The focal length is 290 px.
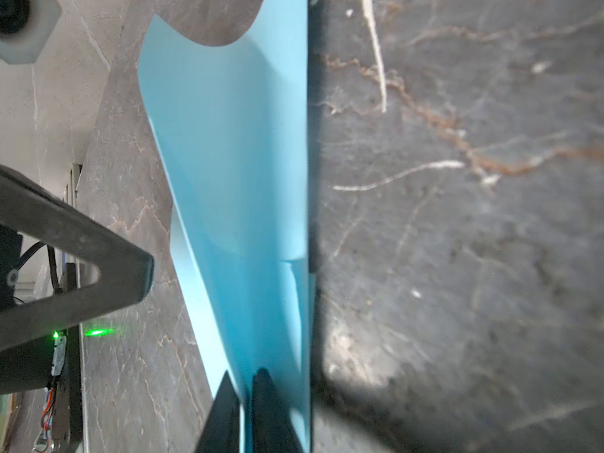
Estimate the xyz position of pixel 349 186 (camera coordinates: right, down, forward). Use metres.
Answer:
(0.013, -0.011, 0.088)

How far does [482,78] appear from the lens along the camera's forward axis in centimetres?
7.1

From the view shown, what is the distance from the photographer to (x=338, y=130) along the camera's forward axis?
93 millimetres

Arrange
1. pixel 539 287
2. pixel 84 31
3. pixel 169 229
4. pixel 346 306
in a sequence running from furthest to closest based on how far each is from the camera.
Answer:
pixel 84 31 > pixel 169 229 > pixel 346 306 > pixel 539 287

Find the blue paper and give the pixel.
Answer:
[232, 158]

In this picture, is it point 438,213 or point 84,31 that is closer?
point 438,213

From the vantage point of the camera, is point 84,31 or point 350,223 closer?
point 350,223

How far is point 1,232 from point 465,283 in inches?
5.75

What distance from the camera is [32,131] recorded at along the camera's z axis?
38.7 centimetres

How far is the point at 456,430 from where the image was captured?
0.07 m

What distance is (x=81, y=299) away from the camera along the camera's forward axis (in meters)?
0.08

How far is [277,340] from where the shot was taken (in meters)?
0.09

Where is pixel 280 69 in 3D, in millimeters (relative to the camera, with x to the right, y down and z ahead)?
(-9, -58, 112)

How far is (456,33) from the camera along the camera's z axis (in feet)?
0.25

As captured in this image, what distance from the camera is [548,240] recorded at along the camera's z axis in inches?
2.42

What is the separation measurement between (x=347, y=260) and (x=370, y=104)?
42 mm

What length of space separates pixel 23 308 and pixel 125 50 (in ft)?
1.08

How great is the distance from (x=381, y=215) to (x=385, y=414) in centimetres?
4.5
